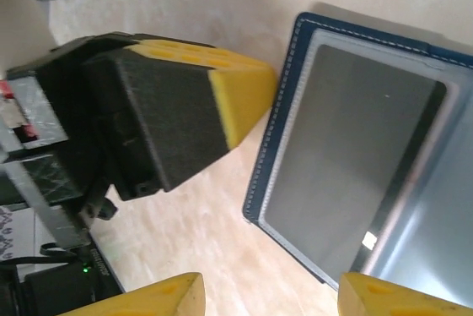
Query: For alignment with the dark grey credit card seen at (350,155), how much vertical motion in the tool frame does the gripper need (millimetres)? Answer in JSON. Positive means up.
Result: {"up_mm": 18}
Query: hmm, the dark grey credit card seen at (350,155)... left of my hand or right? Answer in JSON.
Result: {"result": "right"}
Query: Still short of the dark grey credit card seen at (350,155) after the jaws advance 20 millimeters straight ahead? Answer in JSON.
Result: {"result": true}
